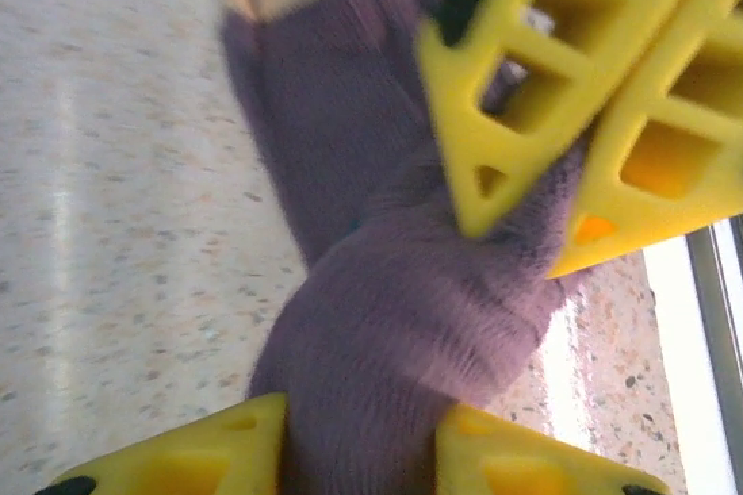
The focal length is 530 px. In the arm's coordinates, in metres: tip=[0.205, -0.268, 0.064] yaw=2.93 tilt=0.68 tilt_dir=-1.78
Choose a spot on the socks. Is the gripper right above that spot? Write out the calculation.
Socks: pixel (375, 304)
Going straight down, the gripper lands at: (356, 429)
Error right in the image ≈ 0.003 m
Error up in the image ≈ 0.020 m
Image right, in the arm's axes = (cos(yaw), sin(yaw)) = (cos(2.93), sin(2.93)) = (-0.978, 0.210)
Image up, in the arm's axes = (-sin(yaw), cos(yaw)) = (-0.210, -0.978)
Move = error right · image right + error up · image up = 0.003 · (-0.978, 0.210) + 0.020 · (-0.210, -0.978) = (-0.007, -0.019) m
New position = tip + move = (0.205, -0.268) + (-0.007, -0.019) = (0.198, -0.287) m
Length of the move = √((-0.007)² + (-0.019)²) = 0.02025 m
Lined up (within 0.02 m)? 0.02025 ≥ 0.02, so no
